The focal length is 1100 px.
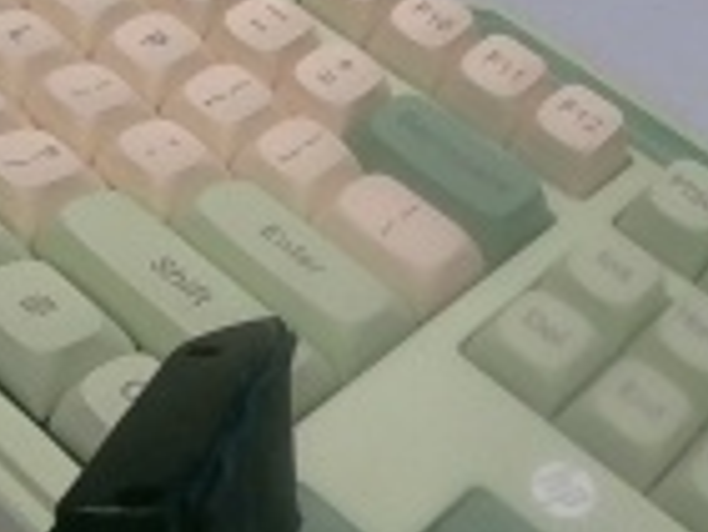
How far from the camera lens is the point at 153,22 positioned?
21.5 cm

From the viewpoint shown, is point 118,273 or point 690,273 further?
point 690,273

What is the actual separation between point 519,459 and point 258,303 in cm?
4.7

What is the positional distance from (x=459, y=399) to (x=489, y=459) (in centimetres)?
1.2

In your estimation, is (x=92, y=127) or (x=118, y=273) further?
(x=92, y=127)

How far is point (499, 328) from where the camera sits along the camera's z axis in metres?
0.176

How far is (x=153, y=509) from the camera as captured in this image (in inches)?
2.82

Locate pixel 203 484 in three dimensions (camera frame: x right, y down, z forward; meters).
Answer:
(-0.010, 0.015, 0.077)

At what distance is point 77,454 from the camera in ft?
0.507

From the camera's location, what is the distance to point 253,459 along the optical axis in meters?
0.087

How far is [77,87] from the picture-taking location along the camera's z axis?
0.652 ft

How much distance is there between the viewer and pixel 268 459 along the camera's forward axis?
0.093 m

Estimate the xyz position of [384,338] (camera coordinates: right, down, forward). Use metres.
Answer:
(0.005, 0.012, 0.174)

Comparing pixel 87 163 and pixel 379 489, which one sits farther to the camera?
pixel 87 163

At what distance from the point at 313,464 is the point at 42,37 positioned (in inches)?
3.85

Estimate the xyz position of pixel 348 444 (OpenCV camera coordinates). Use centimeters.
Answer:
(0.0, 2.7, 16.2)

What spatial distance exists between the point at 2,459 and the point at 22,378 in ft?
0.040

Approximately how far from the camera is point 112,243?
17.3cm

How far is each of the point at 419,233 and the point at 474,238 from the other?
12mm

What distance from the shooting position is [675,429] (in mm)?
164
